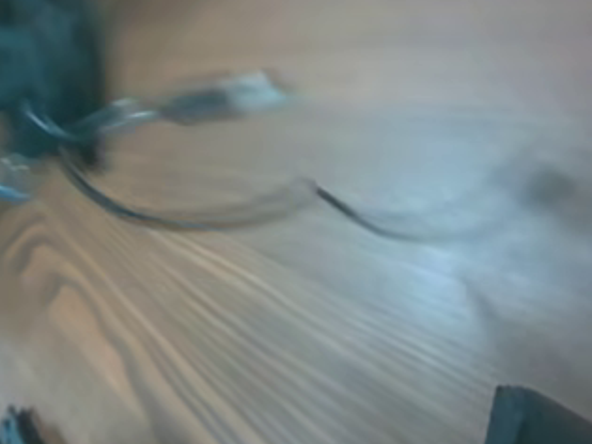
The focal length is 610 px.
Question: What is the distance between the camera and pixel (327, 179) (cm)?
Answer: 41.3 centimetres

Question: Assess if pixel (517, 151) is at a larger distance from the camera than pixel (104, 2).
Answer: No

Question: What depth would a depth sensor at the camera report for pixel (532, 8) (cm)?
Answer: 35.5 centimetres

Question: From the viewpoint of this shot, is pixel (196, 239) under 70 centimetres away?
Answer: Yes

